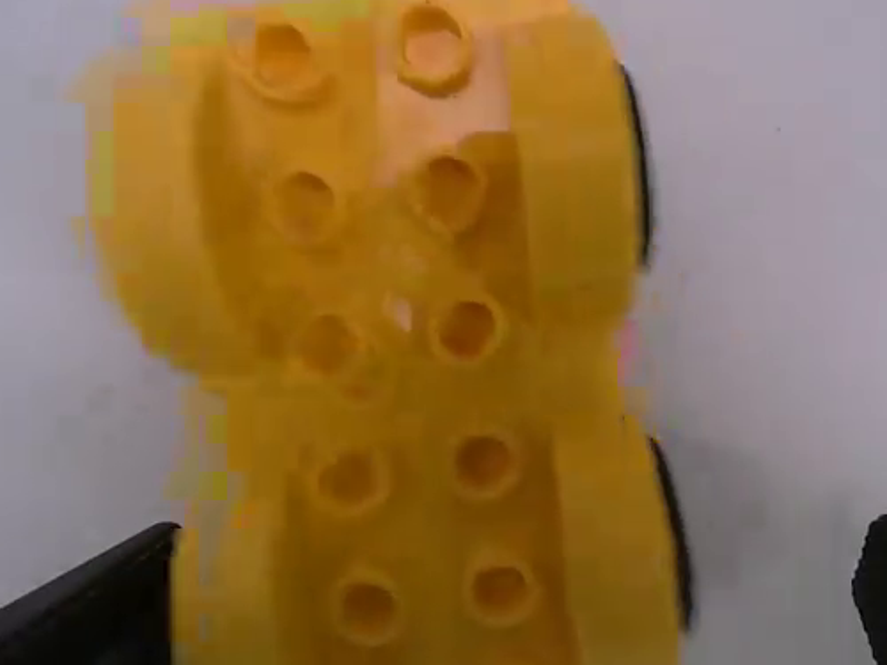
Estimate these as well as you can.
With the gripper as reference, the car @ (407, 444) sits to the left.
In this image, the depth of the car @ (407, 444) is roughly 0.08 meters.
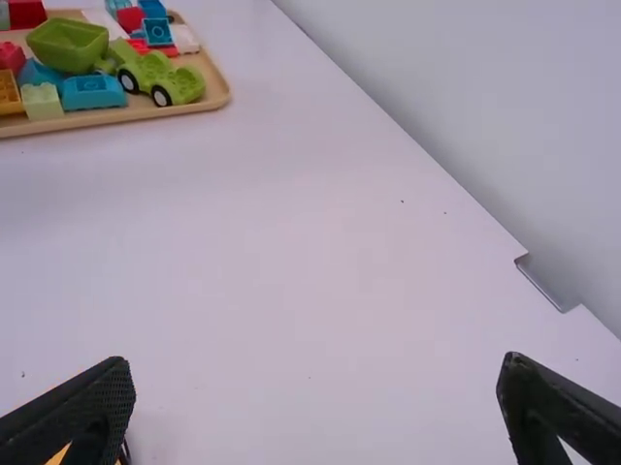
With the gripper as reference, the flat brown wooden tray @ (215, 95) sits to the left.
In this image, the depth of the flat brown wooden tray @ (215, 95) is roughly 0.47 meters.
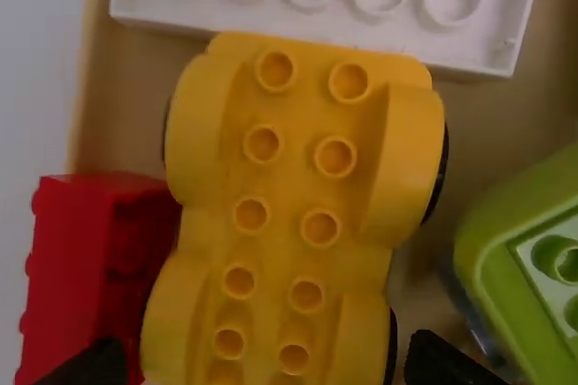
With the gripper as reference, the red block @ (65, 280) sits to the left.
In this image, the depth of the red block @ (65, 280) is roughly 0.09 meters.
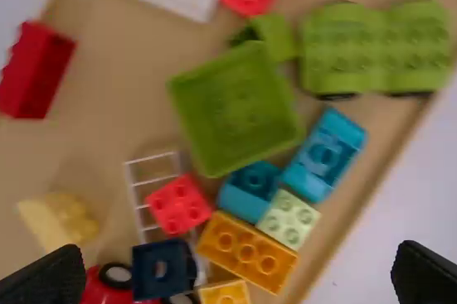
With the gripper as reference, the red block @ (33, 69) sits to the left.
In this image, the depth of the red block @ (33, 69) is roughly 0.21 meters.
